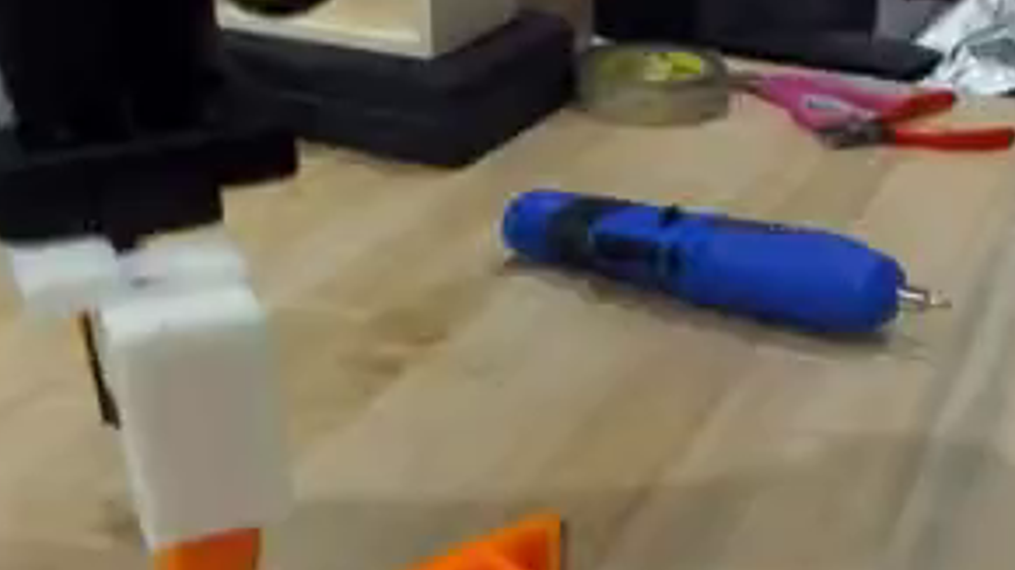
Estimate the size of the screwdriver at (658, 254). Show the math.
Actual span ≈ 22.0 cm
Edge pixels: (506, 229), (941, 301)
Span in the image = √((941 - 506)² + (301 - 229)²) = 441 px
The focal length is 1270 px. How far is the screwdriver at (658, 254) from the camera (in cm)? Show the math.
Depth = focal length · actual span / span in the image = 1270 · 22.0 / 441 = 63.4 cm
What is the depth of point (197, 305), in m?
0.260
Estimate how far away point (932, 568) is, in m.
0.460
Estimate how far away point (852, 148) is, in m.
0.831
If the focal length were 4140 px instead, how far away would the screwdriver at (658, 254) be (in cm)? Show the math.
Depth = focal length · actual span / span in the image = 4140 · 22.0 / 441 = 206.5 cm
